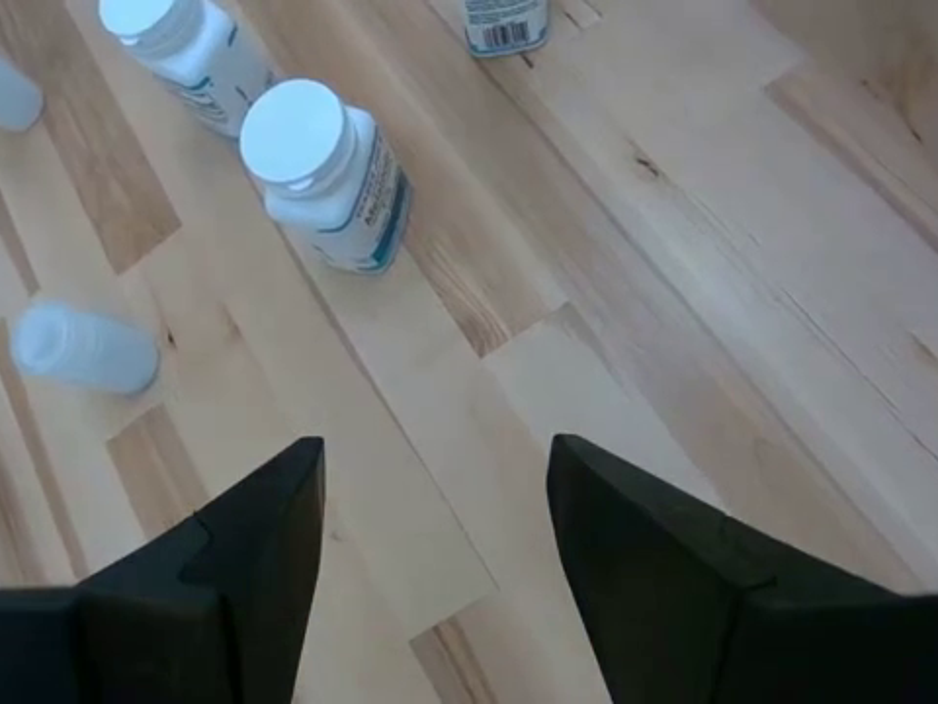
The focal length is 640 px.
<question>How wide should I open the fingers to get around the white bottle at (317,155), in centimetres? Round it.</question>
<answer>5 centimetres.</answer>
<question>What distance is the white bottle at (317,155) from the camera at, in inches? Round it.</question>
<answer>9 inches.</answer>
